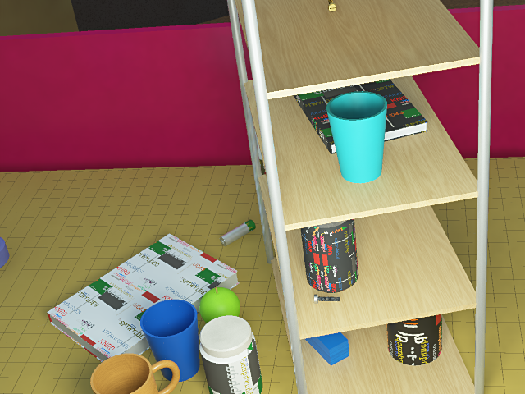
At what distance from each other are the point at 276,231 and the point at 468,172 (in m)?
0.229

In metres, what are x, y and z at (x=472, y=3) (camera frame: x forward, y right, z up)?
(3.928, 0.942, 0.868)

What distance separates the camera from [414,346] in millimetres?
1152

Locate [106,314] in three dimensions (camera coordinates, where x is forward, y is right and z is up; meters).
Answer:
(1.319, -0.236, -0.178)

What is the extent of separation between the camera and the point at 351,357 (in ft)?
3.955

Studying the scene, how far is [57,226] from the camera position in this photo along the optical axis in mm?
1580

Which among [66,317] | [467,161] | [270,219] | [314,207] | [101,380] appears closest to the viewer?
[314,207]

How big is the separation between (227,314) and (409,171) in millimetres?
405

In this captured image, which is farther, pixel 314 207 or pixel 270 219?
pixel 270 219

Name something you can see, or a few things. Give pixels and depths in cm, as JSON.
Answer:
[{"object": "mug", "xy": [131, 375], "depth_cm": 117.5}, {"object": "battery", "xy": [237, 232], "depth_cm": 146.8}]

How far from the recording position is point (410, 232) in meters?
1.160

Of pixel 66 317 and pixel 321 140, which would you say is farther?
pixel 66 317

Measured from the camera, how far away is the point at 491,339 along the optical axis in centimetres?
121.1

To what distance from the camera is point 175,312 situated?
48.31 inches

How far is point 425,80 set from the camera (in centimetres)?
161.6

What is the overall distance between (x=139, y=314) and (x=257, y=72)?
591 mm

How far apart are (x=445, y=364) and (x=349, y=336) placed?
0.142 meters

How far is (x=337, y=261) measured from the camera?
1.045 metres
